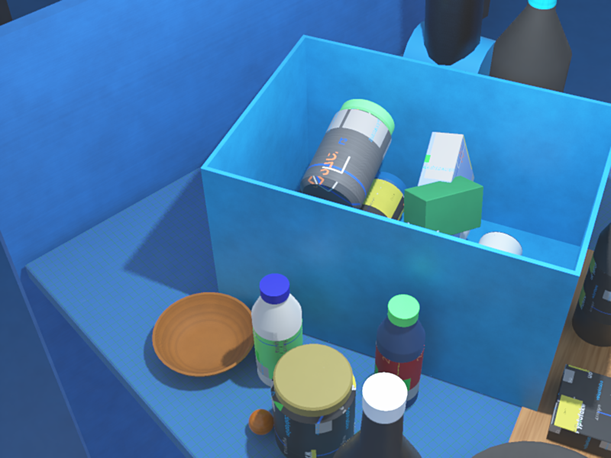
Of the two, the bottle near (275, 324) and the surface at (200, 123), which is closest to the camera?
The bottle near (275, 324)
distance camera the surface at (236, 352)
Approximately 974 mm
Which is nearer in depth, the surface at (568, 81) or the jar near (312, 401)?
The jar near (312, 401)
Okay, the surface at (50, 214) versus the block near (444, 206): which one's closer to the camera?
The block near (444, 206)
